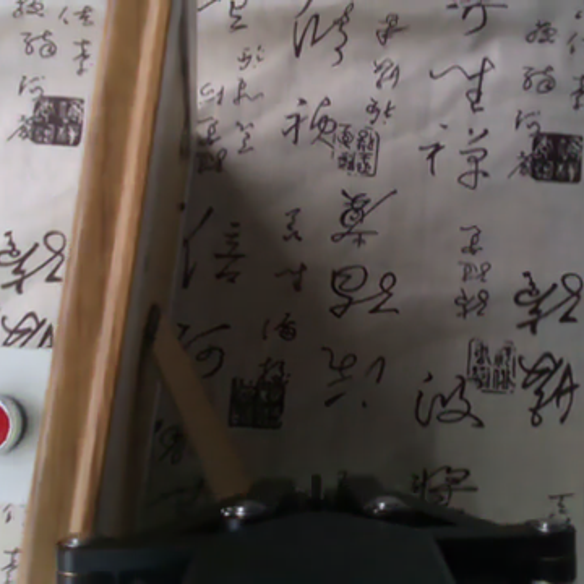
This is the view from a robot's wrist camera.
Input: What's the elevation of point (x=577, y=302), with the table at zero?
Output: It's 0.0cm up.
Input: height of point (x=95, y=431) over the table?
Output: Its height is 25.0cm.
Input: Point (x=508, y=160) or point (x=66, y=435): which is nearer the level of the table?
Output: It's point (x=508, y=160).
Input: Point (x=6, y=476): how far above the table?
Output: Its height is 7.8cm.
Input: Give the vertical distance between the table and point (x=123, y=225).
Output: It's 25.0cm up.
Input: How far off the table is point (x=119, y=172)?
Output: Its height is 25.0cm.
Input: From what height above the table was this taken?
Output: The camera is at 43.3cm.
